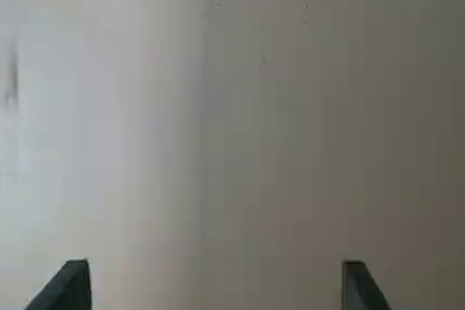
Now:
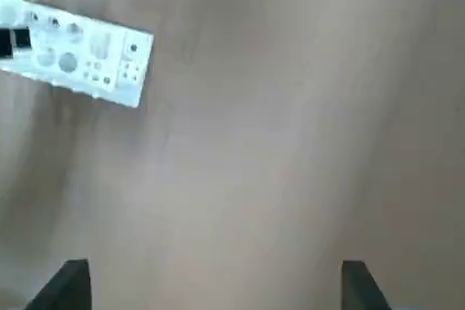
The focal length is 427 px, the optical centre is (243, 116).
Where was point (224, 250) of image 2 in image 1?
[94, 256]
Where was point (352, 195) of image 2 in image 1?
[192, 174]
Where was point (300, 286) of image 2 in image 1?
[171, 270]
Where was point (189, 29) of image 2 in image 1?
[7, 61]
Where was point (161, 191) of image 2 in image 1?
[21, 217]
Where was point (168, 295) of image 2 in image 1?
out of view
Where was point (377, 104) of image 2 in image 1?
[191, 88]
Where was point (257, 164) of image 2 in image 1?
[102, 168]
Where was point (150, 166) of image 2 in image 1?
[5, 196]
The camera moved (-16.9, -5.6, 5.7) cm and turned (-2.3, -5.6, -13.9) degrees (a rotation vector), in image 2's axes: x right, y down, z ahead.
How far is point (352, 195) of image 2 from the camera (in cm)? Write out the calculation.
Match in image 1: (192, 174)
Lens distortion: small
With the camera's turn undone = (192, 174) rotated by (2.3, 5.6, 13.9) degrees = (223, 148)
Parallax in x = 223 − 352 = -129 px
Pixels from centre = 223 − 243 = -20 px
Depth = (focal length × move right − pixels from centre × move ahead) / parallax = (427 × (-16.9) − (-20) × 5.7) / (-129) = (-7216.3 − (-114)) / (-129) = -7102.3 / (-129) = 55.1 cm
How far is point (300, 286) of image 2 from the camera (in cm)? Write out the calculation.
Match in image 1: (171, 270)
Lens distortion: small
With the camera's turn undone = (171, 270) rotated by (2.3, 5.6, 13.9) degrees = (182, 233)
Parallax in x = 182 − 300 = -118 px
Pixels from centre = 182 − 243 = -61 px
Depth = (focal length × move right − pixels from centre × move ahead) / parallax = (427 × (-16.9) − (-61) × 5.7) / (-118) = (-7216.3 − (-347.7)) / (-118) = -6868.6 / (-118) = 58.2 cm
